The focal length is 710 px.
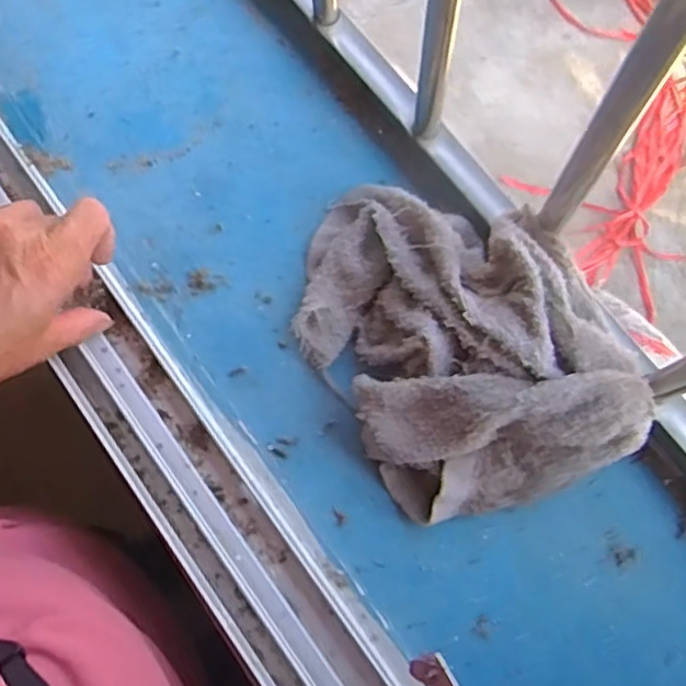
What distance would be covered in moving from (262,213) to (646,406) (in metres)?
0.258

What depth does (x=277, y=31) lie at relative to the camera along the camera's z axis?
0.496 meters

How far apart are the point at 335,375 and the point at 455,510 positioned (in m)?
0.105

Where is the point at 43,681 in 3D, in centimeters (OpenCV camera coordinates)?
(-12.8, 14.4, 30.1)

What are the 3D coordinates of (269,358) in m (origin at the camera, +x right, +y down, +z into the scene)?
(-0.045, 0.010, 0.432)

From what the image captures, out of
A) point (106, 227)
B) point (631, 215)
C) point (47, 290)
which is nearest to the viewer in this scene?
point (47, 290)

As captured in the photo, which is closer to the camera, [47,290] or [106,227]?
[47,290]

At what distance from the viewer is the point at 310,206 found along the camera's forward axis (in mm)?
461

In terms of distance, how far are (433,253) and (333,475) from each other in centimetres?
14.0

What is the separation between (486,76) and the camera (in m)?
1.604

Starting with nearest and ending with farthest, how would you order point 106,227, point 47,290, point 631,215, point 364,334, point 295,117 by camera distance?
point 47,290 → point 106,227 → point 364,334 → point 295,117 → point 631,215

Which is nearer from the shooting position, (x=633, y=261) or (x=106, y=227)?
(x=106, y=227)

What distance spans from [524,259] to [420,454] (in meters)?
0.119

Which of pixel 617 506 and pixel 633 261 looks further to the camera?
pixel 633 261

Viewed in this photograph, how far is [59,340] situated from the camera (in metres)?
0.374

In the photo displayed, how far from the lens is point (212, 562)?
0.386 m

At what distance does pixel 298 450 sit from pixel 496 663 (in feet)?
0.524

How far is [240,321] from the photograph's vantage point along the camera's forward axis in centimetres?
43.8

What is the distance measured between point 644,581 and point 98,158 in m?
0.427

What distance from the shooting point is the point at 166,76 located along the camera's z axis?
0.487 metres

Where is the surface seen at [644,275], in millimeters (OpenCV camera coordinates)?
(630, -141, 1472)

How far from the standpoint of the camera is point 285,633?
0.371 metres

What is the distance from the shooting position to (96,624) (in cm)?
33.3
